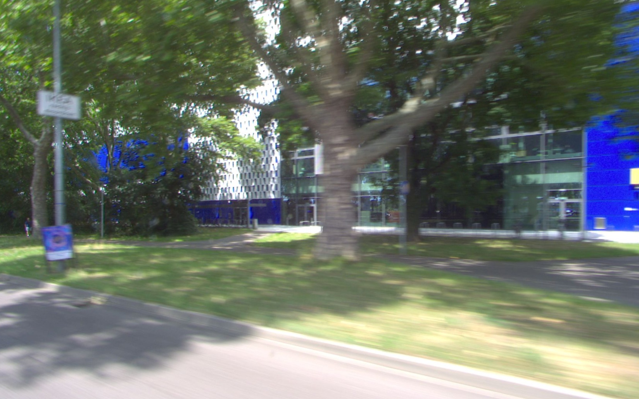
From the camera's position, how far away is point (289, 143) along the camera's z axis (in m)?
24.4

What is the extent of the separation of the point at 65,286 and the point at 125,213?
3178cm

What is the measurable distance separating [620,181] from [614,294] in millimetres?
24050

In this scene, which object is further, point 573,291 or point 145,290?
point 573,291

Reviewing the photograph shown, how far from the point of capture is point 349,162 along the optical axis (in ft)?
33.2

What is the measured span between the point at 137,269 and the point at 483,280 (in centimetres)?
845

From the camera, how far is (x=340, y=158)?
1027 centimetres

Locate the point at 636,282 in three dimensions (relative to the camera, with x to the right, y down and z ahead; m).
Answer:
(7.61, 1.90, 8.87)

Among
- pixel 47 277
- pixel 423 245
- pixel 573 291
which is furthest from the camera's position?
pixel 423 245

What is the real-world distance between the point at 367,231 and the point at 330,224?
2235 cm

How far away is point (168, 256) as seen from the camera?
42.8 ft

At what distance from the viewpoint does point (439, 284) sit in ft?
25.2

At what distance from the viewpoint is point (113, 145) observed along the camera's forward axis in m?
39.9

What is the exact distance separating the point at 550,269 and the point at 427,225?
22.5 metres

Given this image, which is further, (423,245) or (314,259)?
(423,245)

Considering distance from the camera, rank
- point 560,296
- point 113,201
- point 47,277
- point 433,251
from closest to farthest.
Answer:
point 560,296 → point 47,277 → point 433,251 → point 113,201

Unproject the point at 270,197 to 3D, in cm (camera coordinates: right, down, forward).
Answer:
(-569, -19, 4468)

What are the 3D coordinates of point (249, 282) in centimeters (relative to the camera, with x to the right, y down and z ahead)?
(-142, 163, 779)

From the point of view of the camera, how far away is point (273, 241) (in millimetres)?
24305

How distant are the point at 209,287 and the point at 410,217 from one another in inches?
703

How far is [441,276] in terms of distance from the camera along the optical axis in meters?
9.18

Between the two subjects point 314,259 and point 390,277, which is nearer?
point 390,277

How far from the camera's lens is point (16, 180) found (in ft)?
151
